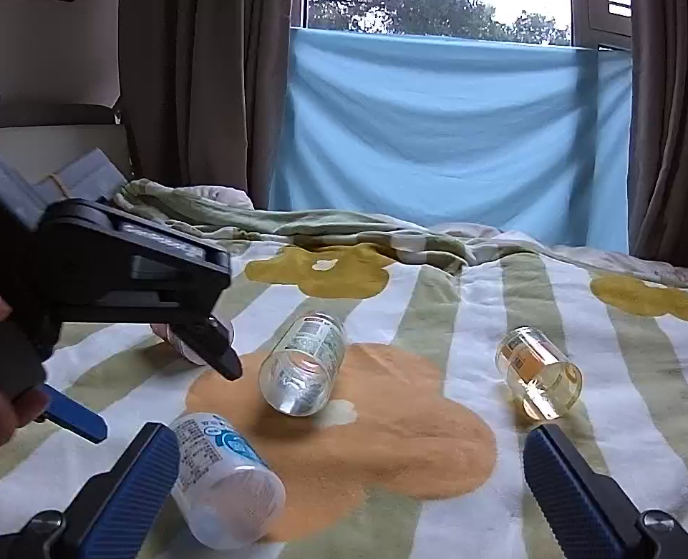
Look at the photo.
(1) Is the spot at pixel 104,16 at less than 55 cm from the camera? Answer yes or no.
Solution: No
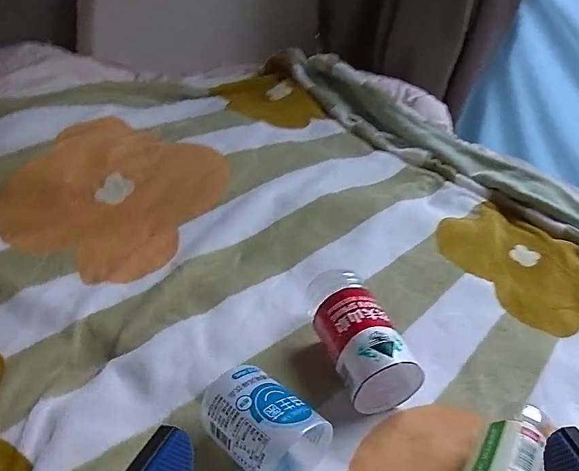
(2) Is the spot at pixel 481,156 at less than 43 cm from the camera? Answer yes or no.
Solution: No
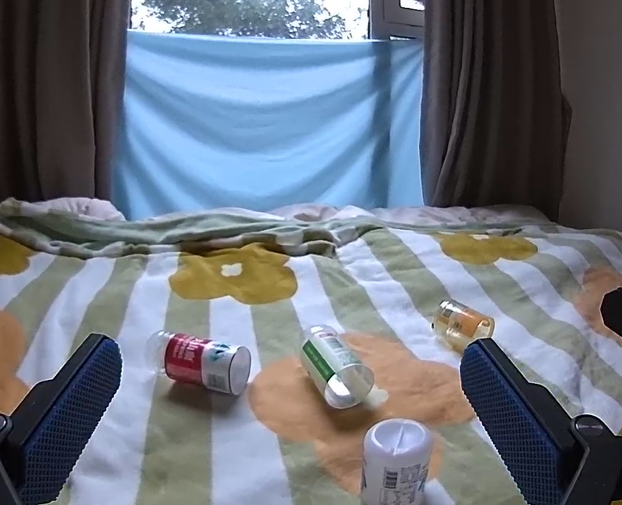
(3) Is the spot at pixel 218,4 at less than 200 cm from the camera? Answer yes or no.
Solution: Yes
